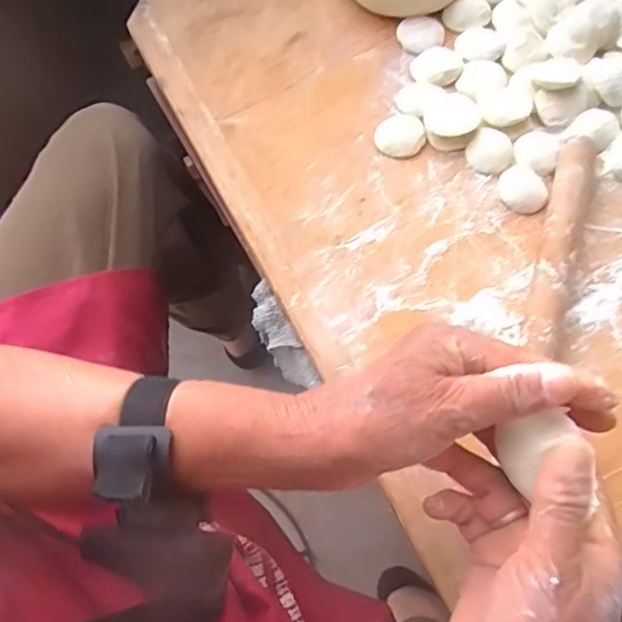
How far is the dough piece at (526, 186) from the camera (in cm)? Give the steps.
Opposite edges: (497, 189), (548, 189)
Real size ≈ 3.9 cm
Size in pixels = 548 - 497 = 51 px
Focal length ≈ 570 px
Depth = focal length * real size / size in pixels = 570 * 3.9 / 51 = 43.6 cm
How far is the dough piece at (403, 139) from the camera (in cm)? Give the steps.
Opposite edges: (373, 137), (426, 136)
Real size ≈ 4.3 cm
Size in pixels = sqrt((426 - 373)^2 + (137 - 136)^2) = 53 px
Depth = focal length * real size / size in pixels = 570 * 4.3 / 53 = 46.2 cm
